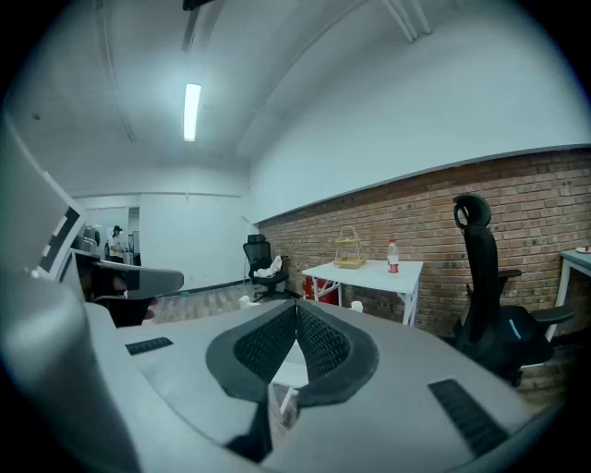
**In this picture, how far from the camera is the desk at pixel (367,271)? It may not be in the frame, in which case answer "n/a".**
The depth is 0.90 m.

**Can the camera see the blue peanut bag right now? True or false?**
False.

